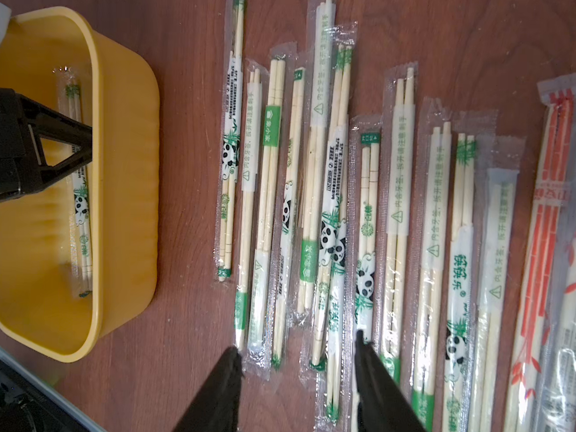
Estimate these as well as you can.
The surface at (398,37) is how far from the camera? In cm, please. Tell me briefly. Close to 17.1 cm.
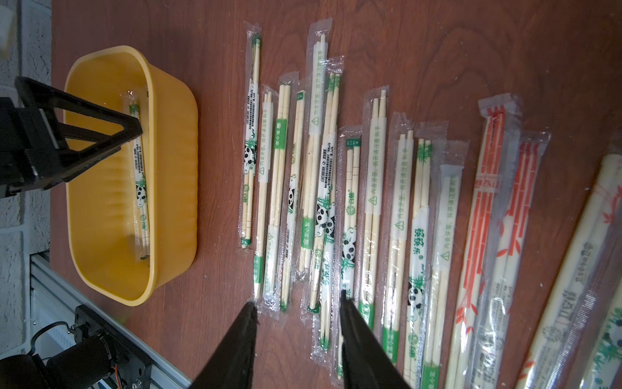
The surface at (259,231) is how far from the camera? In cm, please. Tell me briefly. Close to 22.5 cm.
